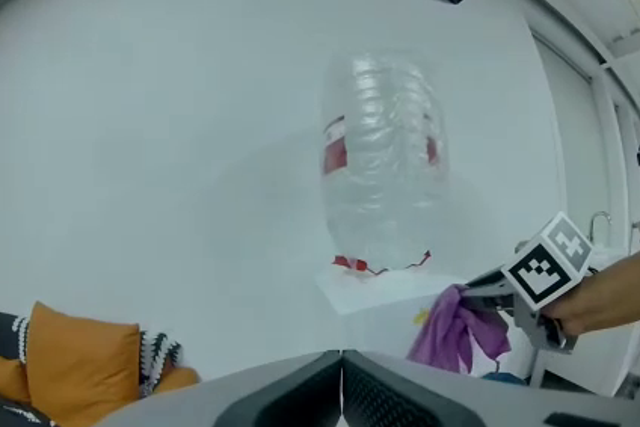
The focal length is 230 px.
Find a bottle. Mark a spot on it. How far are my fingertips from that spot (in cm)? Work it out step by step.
Where the fingertips would meet: pixel (353, 340), depth ≈ 11.0 cm
Bottle: pixel (384, 142), depth ≈ 37.5 cm
Ahead = object depth - fingertip depth = 37.5 - 11.0 = 26.5 cm
Right of the fingertips ≈ 7.2 cm
Down from the fingertips ≈ -21.7 cm
Straight-line distance = √(ahead² + right² + down²) = √(26.5² + 7.2² + (-21.7)²) = 35.0 cm
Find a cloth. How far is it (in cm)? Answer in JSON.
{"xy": [444, 344], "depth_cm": 33.8}
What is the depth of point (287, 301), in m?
0.665
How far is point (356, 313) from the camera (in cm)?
31.5
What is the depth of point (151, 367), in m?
0.494
